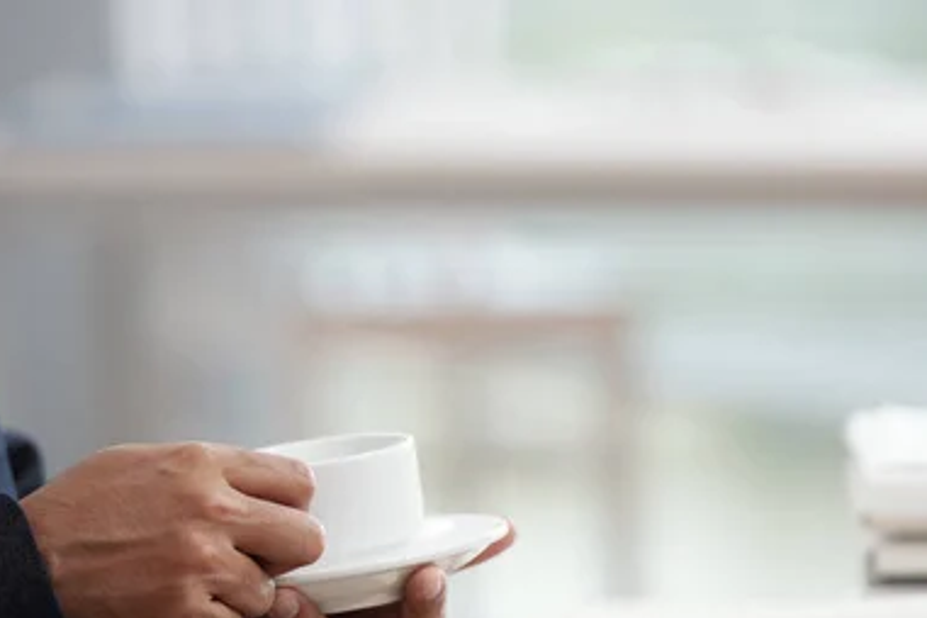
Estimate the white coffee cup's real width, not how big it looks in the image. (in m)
roughly 0.07 meters
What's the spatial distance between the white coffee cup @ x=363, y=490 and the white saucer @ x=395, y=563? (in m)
Roughly 0.04 meters in a straight line.
